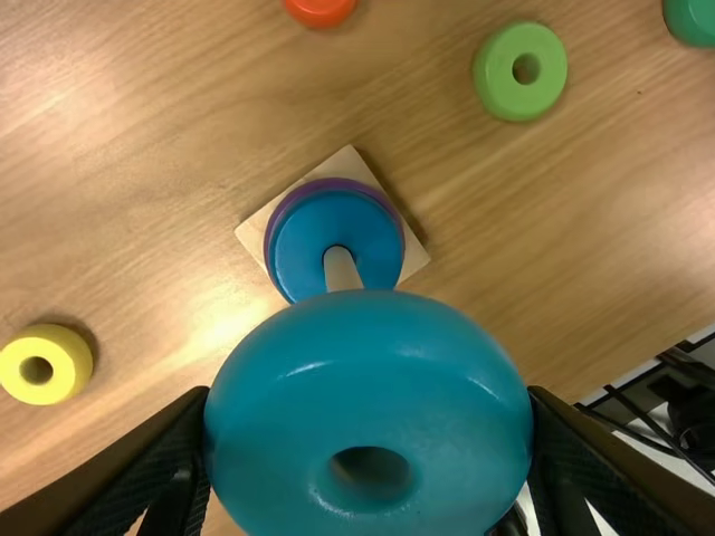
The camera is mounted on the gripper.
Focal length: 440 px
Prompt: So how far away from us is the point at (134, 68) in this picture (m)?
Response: about 0.242 m

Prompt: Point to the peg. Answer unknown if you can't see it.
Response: (341, 269)

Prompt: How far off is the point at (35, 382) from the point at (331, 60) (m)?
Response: about 0.257 m

